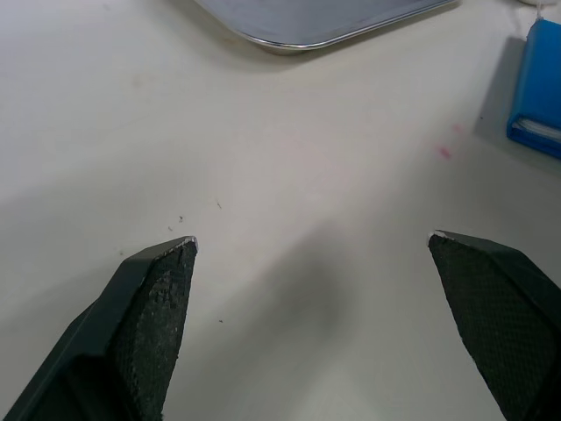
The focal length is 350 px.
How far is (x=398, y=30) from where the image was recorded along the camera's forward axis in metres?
0.295

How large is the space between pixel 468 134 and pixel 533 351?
7.83 inches

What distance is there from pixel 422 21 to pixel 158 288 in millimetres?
346

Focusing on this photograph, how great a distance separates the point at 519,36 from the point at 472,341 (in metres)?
0.370

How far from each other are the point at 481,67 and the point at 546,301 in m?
0.284

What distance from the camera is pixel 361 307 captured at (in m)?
0.139

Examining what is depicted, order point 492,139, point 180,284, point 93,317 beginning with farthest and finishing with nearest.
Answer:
point 492,139, point 180,284, point 93,317

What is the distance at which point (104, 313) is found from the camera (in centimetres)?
6.1

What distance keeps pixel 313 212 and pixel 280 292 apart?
0.044 meters

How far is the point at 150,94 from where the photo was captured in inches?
7.90

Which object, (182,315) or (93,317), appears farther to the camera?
(182,315)

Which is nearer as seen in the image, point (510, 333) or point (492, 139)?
point (510, 333)

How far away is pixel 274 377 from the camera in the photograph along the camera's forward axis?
12.0 centimetres

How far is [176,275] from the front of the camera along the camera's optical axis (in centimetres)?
8.5

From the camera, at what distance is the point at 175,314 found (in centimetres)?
8.2

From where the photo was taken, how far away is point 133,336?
0.061 meters

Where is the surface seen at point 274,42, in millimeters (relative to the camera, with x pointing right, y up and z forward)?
(-4, 109, 223)

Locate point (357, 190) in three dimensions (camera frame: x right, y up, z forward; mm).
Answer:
(39, 10, 177)

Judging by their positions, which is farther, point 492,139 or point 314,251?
point 492,139

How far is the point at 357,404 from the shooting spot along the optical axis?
0.389 feet

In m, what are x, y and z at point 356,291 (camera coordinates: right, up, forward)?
(0.031, -0.034, 0.143)

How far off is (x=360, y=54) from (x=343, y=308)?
200 millimetres

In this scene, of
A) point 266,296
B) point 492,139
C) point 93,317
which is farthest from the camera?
point 492,139
